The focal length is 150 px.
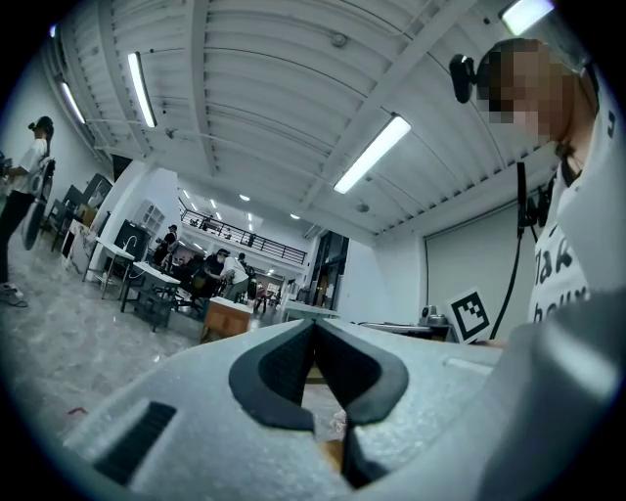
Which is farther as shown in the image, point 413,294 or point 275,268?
point 275,268

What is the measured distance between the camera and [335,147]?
155.1 cm

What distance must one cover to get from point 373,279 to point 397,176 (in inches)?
86.90

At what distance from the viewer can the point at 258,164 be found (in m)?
2.18

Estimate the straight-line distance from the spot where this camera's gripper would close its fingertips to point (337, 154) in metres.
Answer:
1.92

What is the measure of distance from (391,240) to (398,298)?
1.26 m

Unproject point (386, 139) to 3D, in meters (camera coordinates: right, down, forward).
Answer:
(0.680, -0.989, 1.112)

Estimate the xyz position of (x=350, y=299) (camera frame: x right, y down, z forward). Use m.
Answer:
(0.958, 1.419, 3.630)

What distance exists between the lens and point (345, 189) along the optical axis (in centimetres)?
186.1

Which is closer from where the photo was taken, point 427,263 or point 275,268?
point 427,263

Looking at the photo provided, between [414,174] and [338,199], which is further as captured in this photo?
[338,199]

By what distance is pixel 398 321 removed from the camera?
2.16m

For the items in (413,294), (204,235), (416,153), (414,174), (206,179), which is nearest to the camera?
(416,153)

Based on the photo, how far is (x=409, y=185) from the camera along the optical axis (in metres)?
1.86

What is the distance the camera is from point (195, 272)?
2442 mm

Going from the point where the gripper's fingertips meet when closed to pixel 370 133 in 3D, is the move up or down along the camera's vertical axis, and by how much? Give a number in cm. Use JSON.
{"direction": "up", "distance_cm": 132.8}

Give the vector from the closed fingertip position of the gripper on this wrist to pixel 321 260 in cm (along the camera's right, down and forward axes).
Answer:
(25.8, 48.8, 505.5)

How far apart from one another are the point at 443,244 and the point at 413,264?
646mm

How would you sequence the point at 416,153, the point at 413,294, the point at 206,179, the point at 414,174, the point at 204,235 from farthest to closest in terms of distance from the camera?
the point at 204,235
the point at 206,179
the point at 413,294
the point at 414,174
the point at 416,153

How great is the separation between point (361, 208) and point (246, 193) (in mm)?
2089

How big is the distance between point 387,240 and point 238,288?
3150 millimetres

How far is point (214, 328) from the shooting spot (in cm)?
157.0

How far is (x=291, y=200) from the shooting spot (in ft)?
9.26

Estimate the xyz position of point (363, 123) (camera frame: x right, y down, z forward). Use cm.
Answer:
(50.5, -124.3, 120.4)

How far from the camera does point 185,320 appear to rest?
170.3 cm

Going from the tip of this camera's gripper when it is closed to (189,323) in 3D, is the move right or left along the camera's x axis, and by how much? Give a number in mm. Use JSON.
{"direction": "left", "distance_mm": 1932}

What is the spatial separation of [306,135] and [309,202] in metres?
1.14
